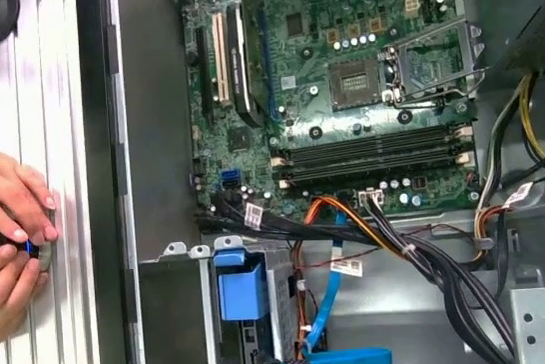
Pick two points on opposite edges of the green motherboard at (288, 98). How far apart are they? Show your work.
True span ~ 24.7 cm
Edges: (190, 103), (470, 91)
Span in the image = sqrt((470 - 190)**2 + (103 - 91)**2) = 280 px
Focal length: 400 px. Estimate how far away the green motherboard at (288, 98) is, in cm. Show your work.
Depth = focal length * true span / span in the image = 400 * 24.7 / 280 = 35.3 cm
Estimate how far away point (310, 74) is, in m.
0.360
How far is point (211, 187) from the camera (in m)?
0.385
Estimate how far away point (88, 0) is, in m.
0.246
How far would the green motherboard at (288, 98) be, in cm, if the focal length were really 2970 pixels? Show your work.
Depth = focal length * true span / span in the image = 2970 * 24.7 / 280 = 262.0 cm
